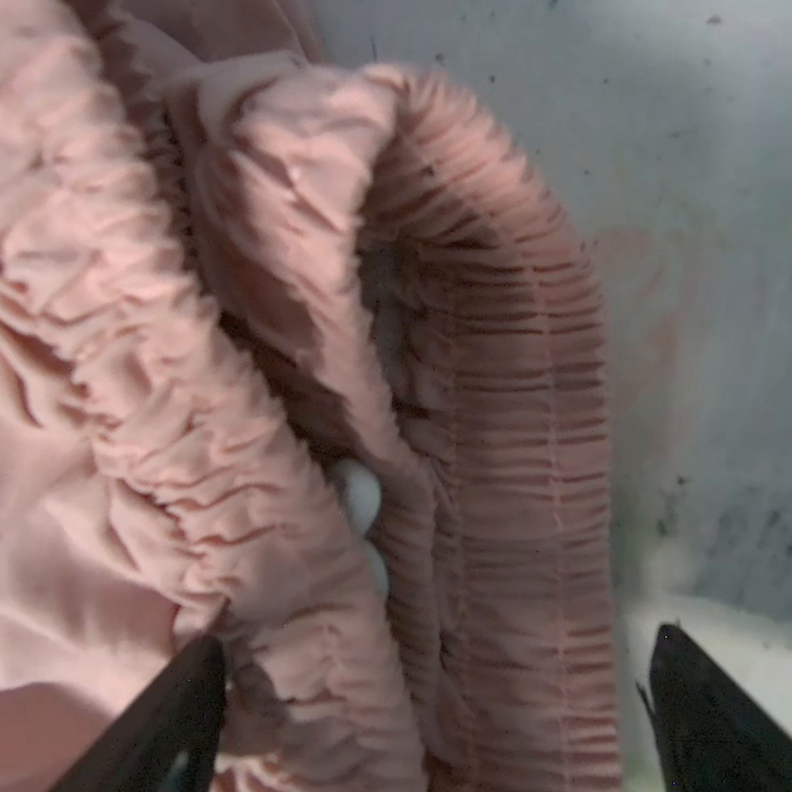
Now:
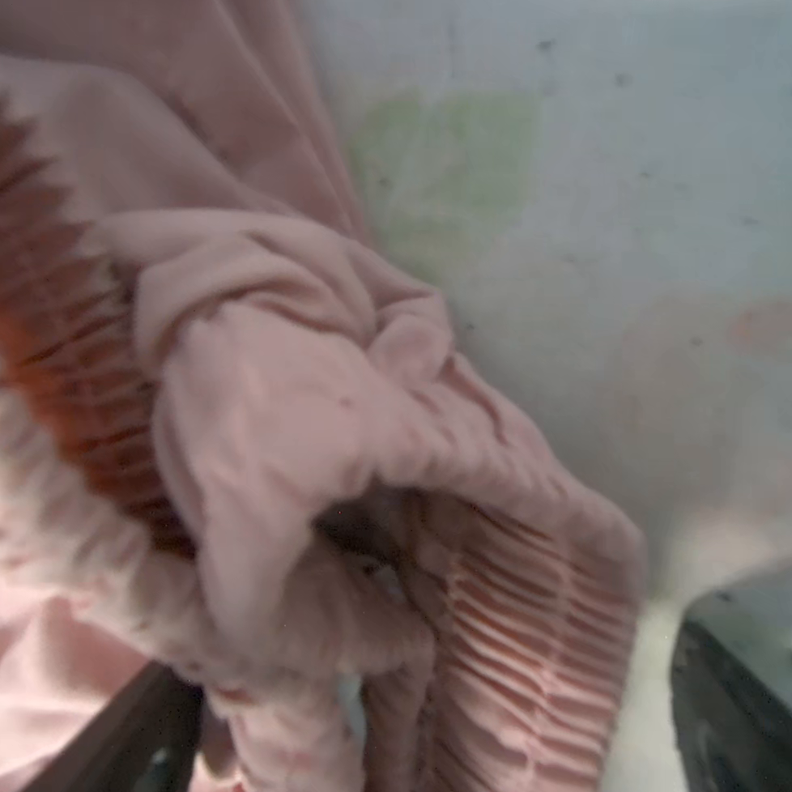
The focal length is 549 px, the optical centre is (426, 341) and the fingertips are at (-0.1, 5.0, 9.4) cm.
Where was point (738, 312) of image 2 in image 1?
[589, 239]
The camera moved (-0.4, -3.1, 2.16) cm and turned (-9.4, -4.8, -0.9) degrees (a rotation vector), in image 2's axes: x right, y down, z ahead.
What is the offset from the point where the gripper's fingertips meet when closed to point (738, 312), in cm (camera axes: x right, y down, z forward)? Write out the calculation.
Same point in image 1: (589, 239)
Lens distortion: small
Without the rotation = (589, 239) rotated by (9.4, 4.8, 0.9) degrees = (652, 140)
Parallax in y = 140 − 312 = -172 px
Pixels from centre = 140 − 341 = -201 px
Depth = (focal length × move down − pixels from centre × move ahead) ÷ parallax = (549 × (-3.1) − (-201) × 2.16) ÷ (-172) = (-1701.9 − (-434.16)) ÷ (-172) = -1267.74 ÷ (-172) = 7.4 cm
Right of the camera = (x − centre x) × depth ÷ focal length = (738 − 426) × 7.4 ÷ 549 = 4.2 cm
Down from the camera = (y − centre y) × depth ÷ focal length = (312 − 341) × 7.4 ÷ 549 = -0.4 cm
Offset = (right, down, depth) − fingertips = (4.2, -0.4, 7.4) − (-0.1, 5.0, 9.4) = (4.3, -5.4, -2.0) cm
Between the fingers? no
